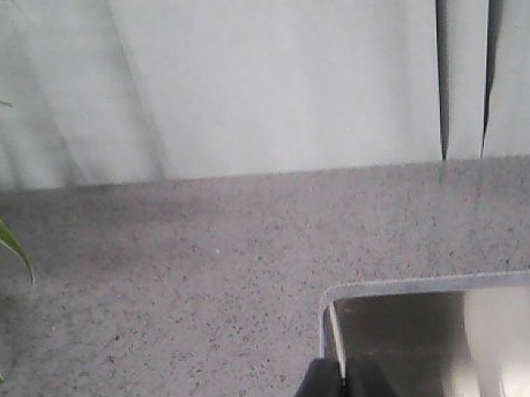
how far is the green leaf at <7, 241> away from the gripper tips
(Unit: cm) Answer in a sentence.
The gap is 34 centimetres.
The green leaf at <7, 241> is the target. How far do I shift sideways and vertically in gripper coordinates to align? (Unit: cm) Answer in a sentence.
Go 21 centimetres to the left and 6 centimetres down.
